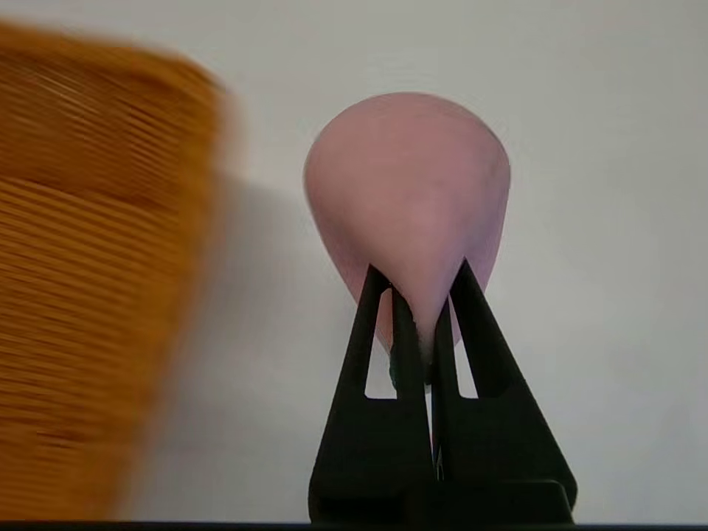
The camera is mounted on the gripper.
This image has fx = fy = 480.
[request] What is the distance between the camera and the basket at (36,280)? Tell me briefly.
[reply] The basket at (36,280) is at a depth of 26.0cm.
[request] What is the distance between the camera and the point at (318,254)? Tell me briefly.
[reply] The point at (318,254) is at a depth of 26.1cm.
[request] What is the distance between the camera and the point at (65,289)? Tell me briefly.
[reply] The point at (65,289) is at a depth of 25.8cm.
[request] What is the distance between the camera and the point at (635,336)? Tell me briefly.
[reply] The point at (635,336) is at a depth of 24.6cm.
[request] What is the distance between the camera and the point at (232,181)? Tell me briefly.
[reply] The point at (232,181) is at a depth of 27.3cm.
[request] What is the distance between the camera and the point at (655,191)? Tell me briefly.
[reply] The point at (655,191) is at a depth of 26.7cm.
